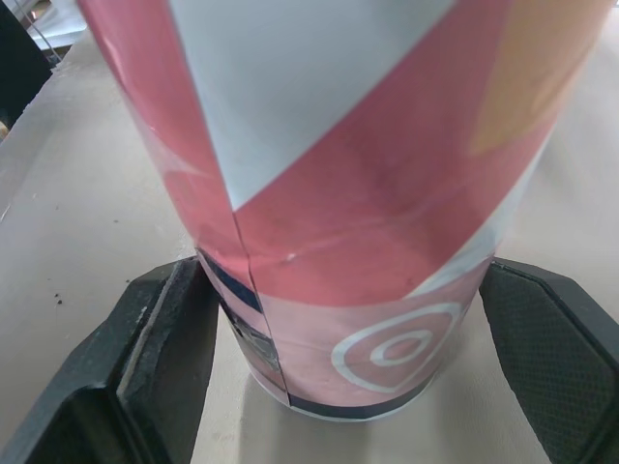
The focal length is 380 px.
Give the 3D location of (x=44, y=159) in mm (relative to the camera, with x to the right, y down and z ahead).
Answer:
(-119, -33, 165)

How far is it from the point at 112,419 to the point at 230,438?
0.043m

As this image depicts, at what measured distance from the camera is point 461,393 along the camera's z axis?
0.092m

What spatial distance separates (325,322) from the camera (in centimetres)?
6.1

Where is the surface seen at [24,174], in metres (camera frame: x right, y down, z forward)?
(-0.123, -0.025, 0.159)

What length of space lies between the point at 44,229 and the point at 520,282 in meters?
0.152

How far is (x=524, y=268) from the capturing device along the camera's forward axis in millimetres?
80

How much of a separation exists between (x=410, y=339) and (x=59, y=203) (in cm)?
14.2

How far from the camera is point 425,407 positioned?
0.299ft

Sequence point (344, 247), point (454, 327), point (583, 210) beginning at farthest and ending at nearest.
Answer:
1. point (583, 210)
2. point (454, 327)
3. point (344, 247)

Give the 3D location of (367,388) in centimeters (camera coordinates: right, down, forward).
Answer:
(1.1, 3.1, 7.6)

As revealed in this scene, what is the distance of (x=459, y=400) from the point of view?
91 mm

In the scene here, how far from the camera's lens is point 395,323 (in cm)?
6.2

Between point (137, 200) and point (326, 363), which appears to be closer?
point (326, 363)

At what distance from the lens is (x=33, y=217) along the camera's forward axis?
5.57 inches

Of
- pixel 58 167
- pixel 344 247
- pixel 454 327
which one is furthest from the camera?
pixel 58 167

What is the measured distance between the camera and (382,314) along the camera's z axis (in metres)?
0.060

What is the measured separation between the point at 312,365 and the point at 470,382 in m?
0.047

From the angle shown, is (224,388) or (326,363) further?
(224,388)

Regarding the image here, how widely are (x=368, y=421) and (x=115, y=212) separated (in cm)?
11.1

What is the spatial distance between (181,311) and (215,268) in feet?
0.037

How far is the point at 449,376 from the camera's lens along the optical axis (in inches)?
3.72

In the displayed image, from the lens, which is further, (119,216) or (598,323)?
(119,216)
